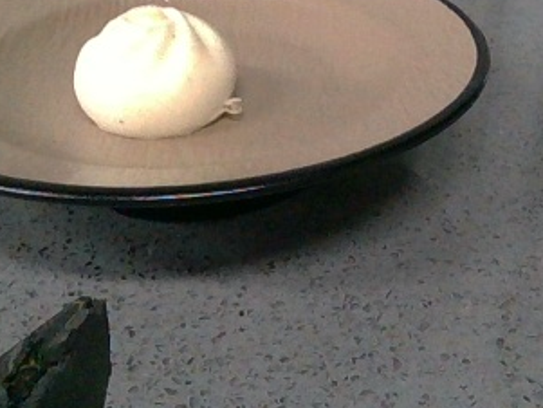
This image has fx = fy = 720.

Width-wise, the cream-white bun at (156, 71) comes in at 2.2 inches.
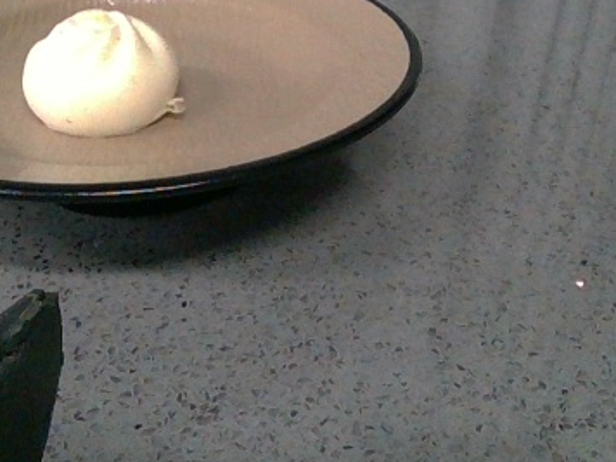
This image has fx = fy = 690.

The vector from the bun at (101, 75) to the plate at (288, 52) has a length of 3.9 inches.
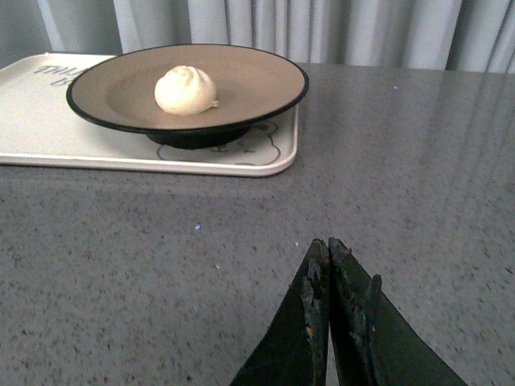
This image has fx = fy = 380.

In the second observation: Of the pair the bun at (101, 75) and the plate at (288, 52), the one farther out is the plate.
